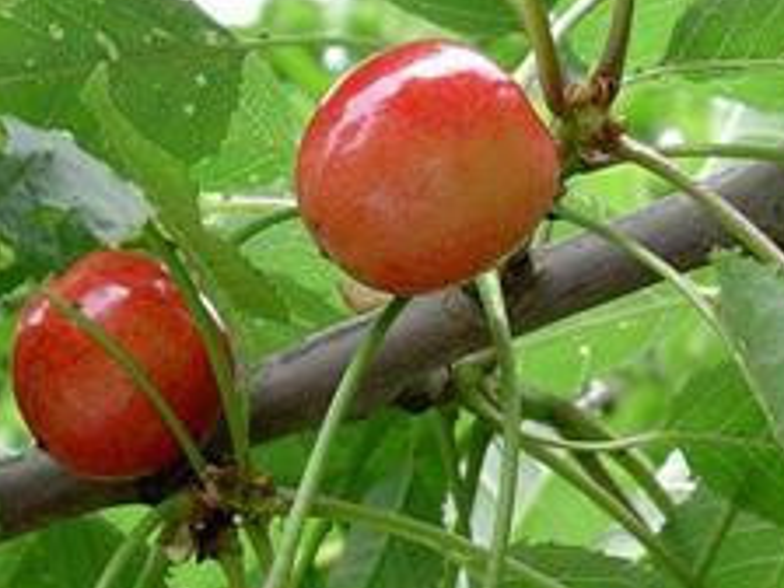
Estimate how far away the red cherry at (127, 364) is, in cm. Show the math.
Edges: (114, 248), (114, 481)
Actual span ≈ 2.1 cm
Span in the image = 481 - 248 = 233 px
Focal length ≈ 3000 px
Distance from the camera = focal length * actual span / span in the image = 3000 * 2.1 / 233 = 27.0 cm
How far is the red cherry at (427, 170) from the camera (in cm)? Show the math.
Edges: (293, 170), (561, 170)
Actual span ≈ 2.3 cm
Span in the image = 561 - 293 = 268 px
Distance from the camera = focal length * actual span / span in the image = 3000 * 2.3 / 268 = 25.7 cm
